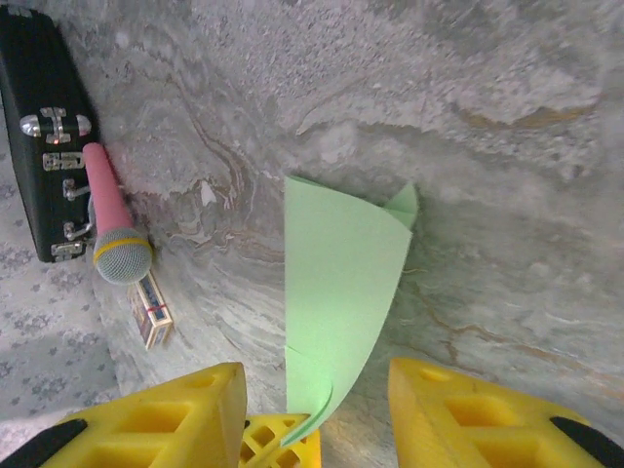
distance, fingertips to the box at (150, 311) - 13.0 in.
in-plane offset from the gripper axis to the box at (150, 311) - 6.4 in to the left and 6.3 in down.
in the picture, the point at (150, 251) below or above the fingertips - Above.
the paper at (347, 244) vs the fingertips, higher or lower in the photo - Higher.
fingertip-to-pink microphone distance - 12.3 in.
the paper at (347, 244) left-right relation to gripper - Right.
